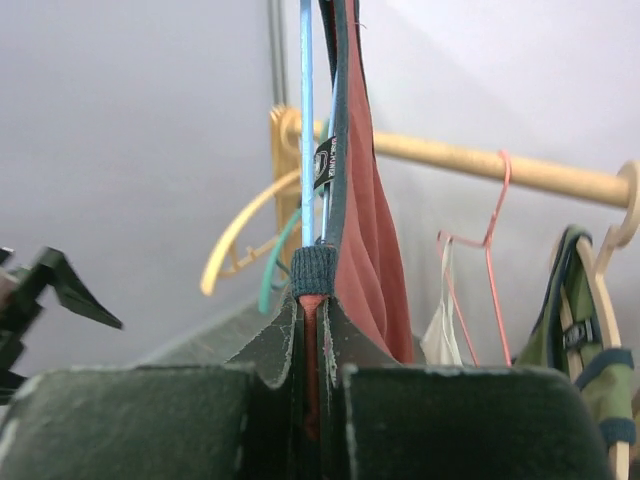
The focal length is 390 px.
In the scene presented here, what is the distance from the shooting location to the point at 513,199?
70.8 centimetres

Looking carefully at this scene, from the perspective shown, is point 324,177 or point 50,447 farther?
point 324,177

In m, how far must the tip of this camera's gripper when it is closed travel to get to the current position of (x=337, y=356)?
0.067

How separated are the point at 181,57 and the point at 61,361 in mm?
704

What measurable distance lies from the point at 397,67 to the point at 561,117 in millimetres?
319

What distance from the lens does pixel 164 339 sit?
1018 millimetres

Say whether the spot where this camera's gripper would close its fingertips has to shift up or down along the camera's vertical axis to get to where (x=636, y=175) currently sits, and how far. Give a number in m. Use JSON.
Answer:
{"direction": "up", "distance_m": 0.077}

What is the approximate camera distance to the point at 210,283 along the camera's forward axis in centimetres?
53.1

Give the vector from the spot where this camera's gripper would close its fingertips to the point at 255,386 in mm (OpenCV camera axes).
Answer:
(-4, -7, -111)

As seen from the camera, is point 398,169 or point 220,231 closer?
point 398,169

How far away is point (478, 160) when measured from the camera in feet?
1.363

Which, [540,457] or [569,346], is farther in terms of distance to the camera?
[569,346]

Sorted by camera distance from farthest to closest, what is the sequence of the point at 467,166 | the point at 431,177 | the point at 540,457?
the point at 431,177
the point at 467,166
the point at 540,457

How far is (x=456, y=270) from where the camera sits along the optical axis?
2.767 ft

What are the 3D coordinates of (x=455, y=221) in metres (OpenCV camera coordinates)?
(0.283, -0.040, 0.804)

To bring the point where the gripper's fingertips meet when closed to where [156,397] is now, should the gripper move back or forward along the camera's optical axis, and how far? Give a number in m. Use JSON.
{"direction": "back", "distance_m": 0.116}

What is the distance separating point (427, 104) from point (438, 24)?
139 millimetres

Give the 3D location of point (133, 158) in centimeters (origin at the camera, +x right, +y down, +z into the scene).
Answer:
(-38.6, -17.2, 81.0)

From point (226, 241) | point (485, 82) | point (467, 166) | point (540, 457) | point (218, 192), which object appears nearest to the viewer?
point (540, 457)

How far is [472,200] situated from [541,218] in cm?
12.6

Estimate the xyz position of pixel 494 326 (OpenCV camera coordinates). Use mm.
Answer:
(375, 182, 827)

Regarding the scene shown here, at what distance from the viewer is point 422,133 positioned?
79.0 cm

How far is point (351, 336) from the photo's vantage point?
3.71 inches

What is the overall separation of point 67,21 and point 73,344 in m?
0.642

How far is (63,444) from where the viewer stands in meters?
0.031

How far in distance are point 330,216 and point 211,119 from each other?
85.6 cm

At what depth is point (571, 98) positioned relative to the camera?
59.9cm
